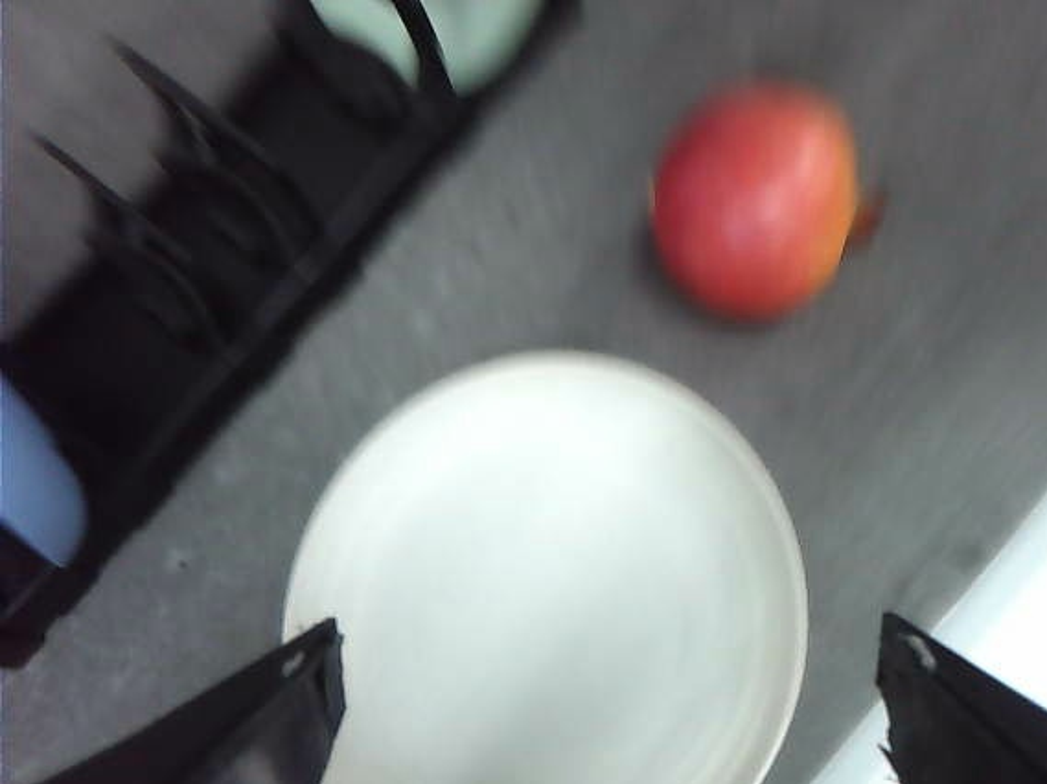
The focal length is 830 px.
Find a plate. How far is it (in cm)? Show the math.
Pixel: (545, 608)
Opposite edges: (284, 617), (806, 617)
Apparent size = 806 - 284 = 522 px
Real size: about 20.2 cm
Distance = focal length * real size / apparent size = 830 * 20.2 / 522 = 32.1 cm
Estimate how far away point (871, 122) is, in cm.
35.7
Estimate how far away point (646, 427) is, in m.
0.337
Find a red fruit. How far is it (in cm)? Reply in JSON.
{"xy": [757, 199], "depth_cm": 29.1}
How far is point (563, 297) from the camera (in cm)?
36.6
